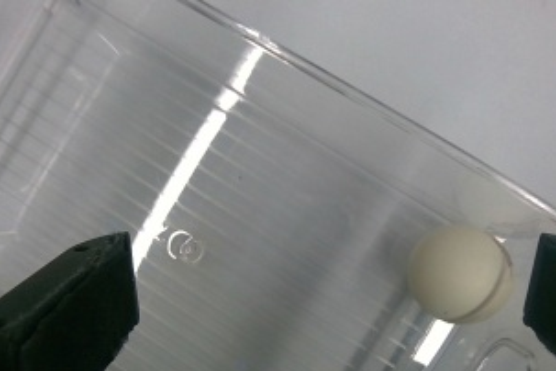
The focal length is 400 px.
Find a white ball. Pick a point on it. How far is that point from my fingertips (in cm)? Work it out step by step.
Where the fingertips would meet: pixel (329, 247), depth: about 11.4 cm
White ball: pixel (461, 272), depth: about 14.6 cm
Ahead = object depth - fingertip depth = 14.6 - 11.4 = 3.2 cm
Right of the fingertips: about 5.1 cm
Down from the fingertips: about 1.2 cm
Straight-line distance = sqrt(ahead^2 + right^2 + down^2) = sqrt(3.2^2 + 5.1^2 + 1.2^2) = 6.1 cm
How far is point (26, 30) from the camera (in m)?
0.201
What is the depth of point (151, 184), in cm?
19.7
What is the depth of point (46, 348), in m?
0.061
